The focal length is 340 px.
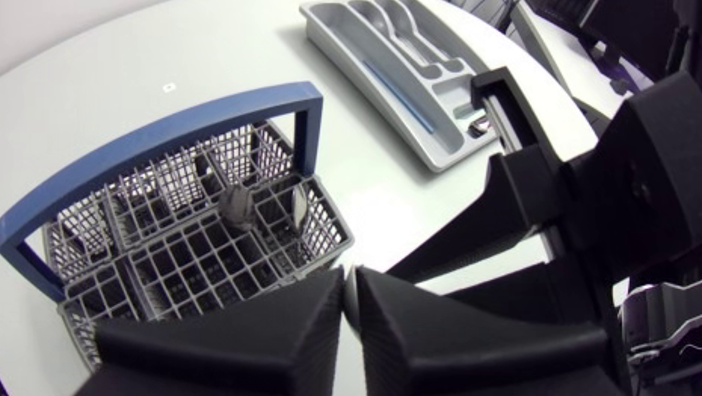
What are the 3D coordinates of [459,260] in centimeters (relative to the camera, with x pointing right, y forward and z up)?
(3.9, 11.7, -2.3)

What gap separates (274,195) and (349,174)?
0.627ft

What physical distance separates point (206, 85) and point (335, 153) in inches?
8.49

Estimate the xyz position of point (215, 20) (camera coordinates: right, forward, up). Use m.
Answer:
(-0.245, 0.523, 0.318)

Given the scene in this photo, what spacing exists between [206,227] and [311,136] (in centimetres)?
9.7

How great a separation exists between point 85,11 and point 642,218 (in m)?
0.761

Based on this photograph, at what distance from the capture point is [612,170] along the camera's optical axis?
0.283ft

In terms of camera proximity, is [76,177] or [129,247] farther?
[129,247]

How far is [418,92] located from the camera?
1.638ft

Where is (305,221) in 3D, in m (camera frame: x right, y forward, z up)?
(-0.033, 0.251, -0.017)

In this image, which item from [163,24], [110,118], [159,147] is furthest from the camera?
[163,24]

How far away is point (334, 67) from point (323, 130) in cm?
14.3

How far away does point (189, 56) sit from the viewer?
463 mm

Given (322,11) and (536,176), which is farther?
(322,11)

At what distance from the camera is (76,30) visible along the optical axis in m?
0.435

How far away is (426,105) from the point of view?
49.8 centimetres

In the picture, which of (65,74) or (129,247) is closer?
(129,247)

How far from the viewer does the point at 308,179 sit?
0.861 feet

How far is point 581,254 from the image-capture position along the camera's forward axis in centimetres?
9.8

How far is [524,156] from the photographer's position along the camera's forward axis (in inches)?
4.50

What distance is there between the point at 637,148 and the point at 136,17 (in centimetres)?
71.6

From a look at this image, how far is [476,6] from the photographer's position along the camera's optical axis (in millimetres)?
1200

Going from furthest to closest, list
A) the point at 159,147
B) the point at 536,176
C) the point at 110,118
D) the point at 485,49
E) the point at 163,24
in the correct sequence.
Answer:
the point at 485,49 > the point at 163,24 > the point at 110,118 > the point at 159,147 > the point at 536,176
